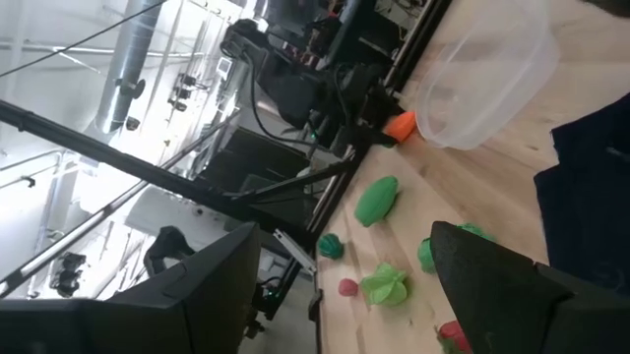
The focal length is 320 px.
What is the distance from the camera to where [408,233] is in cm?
43.4

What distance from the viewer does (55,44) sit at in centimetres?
305.1

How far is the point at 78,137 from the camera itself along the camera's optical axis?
27.51 inches

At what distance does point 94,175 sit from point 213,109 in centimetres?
165.6

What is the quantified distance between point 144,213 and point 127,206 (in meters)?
0.219

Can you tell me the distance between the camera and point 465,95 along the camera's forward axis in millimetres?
440

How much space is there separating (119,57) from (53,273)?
2516 mm

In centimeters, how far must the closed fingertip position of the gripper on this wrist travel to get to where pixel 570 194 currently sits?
21.0

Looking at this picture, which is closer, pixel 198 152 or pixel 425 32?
pixel 425 32

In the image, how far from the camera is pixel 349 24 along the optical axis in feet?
3.428

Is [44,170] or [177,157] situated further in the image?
[177,157]

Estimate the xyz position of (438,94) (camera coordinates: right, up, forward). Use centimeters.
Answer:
(19.9, 13.8, 52.3)

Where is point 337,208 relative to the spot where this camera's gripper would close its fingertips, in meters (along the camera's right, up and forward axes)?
(0.039, -0.055, 0.676)

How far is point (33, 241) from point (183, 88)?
8.042 feet

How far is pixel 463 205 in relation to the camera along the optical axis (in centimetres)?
35.2

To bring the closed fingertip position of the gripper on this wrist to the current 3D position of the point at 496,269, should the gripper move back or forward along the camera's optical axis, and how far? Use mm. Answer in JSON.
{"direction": "back", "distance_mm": 36}

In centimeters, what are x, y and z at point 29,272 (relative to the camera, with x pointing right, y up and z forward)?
(-271.2, -88.5, 300.0)

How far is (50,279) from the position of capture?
3528mm

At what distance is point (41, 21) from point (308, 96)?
3.635 m

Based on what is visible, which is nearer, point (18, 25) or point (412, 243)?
point (412, 243)

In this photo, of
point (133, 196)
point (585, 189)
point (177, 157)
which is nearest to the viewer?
point (585, 189)

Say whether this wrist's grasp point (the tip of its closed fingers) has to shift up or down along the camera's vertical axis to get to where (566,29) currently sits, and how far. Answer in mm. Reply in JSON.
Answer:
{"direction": "up", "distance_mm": 167}

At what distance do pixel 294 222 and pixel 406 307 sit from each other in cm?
49.5

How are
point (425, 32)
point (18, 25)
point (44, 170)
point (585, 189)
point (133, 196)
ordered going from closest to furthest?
point (585, 189)
point (425, 32)
point (18, 25)
point (44, 170)
point (133, 196)

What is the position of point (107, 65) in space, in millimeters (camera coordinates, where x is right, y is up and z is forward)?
(-2444, 1331, 3721)

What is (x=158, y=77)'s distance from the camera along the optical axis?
160.89 inches

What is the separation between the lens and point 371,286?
1.252ft
